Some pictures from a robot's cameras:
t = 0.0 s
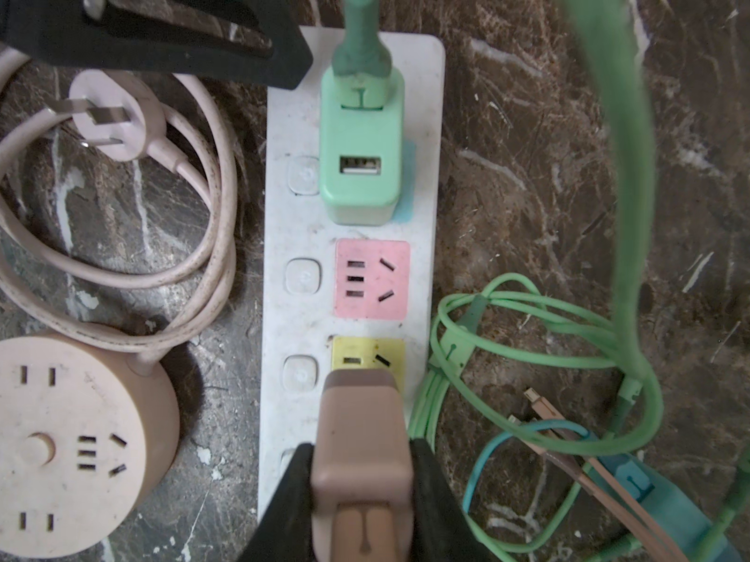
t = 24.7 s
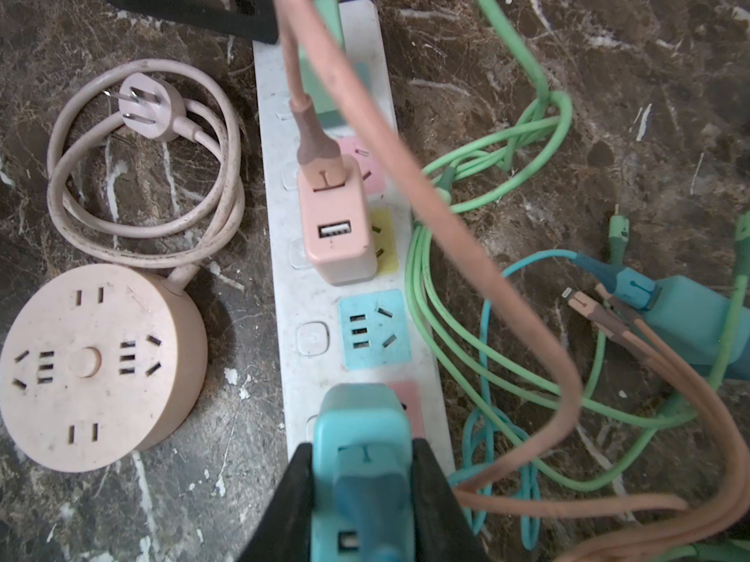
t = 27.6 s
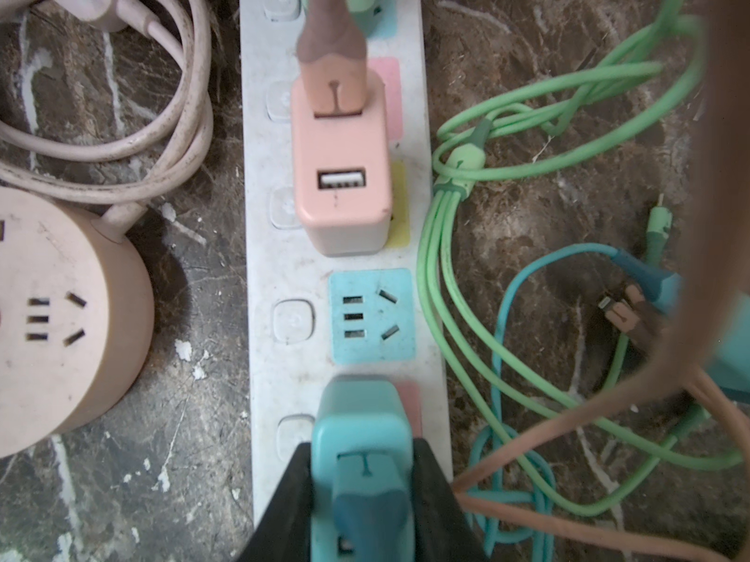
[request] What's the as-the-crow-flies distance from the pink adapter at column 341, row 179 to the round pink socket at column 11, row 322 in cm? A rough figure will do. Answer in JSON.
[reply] {"answer_cm": 14}
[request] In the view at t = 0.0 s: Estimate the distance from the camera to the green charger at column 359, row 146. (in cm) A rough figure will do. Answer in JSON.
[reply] {"answer_cm": 9}
